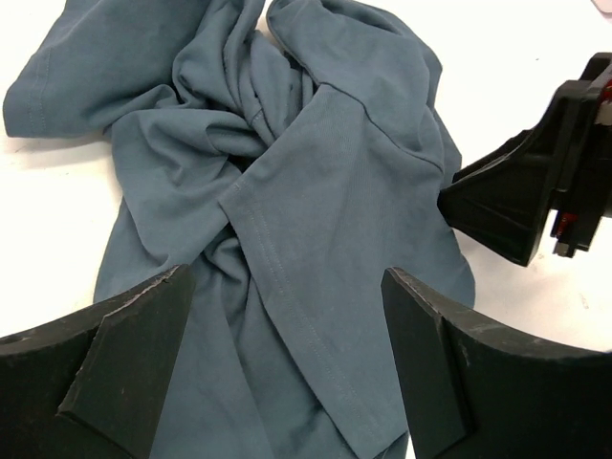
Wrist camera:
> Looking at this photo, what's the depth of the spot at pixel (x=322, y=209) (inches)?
Close to 9.4 in.
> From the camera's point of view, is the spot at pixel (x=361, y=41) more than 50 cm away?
Nope.
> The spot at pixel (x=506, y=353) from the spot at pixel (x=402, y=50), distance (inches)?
They're about 10.8 in apart.
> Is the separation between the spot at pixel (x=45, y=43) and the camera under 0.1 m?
Nope.
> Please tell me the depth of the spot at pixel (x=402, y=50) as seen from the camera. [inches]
11.1 in.
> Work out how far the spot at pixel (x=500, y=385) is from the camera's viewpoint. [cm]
Roughly 6.1 cm from the viewpoint.
